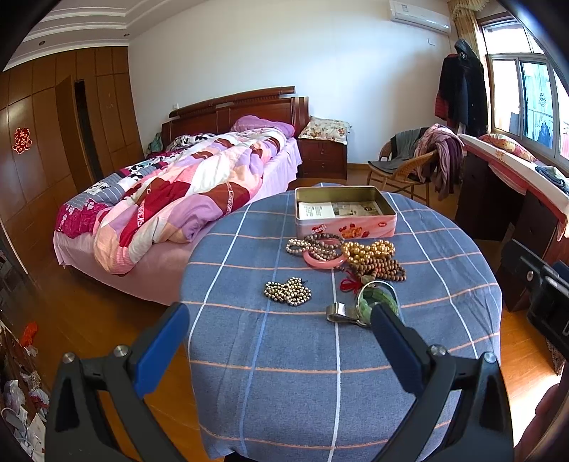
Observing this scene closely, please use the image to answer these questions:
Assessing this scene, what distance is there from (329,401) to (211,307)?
0.196 m

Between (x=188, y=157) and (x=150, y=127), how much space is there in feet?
8.030

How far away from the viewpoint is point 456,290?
24.7 centimetres

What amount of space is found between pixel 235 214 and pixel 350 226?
25.9 cm

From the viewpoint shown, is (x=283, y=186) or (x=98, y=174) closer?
(x=283, y=186)

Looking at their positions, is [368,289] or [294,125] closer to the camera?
[368,289]

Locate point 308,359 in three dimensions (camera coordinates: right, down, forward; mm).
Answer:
(34, 129, 214)

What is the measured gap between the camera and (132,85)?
2.264m

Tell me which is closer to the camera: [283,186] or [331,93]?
[283,186]

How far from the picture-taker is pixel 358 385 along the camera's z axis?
0.579 feet

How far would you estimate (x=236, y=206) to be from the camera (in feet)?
2.737

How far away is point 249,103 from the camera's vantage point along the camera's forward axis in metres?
2.149

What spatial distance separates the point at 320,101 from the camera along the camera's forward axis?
2088mm

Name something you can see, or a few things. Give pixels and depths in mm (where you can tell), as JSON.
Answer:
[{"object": "pink bangle", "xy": [321, 263]}, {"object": "bed", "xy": [171, 199]}, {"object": "metal clasp", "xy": [342, 313], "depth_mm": 249}, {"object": "wicker chair", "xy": [402, 171], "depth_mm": 1086}, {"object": "blue checked cloth", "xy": [285, 373], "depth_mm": 200}, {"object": "open pink tin", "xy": [345, 213]}]

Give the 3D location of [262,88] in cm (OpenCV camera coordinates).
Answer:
(-17.9, -183.7, 213.2)

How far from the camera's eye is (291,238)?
420 millimetres

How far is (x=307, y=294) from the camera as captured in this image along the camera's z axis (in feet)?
0.966

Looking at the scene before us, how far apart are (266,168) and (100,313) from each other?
4.722 ft
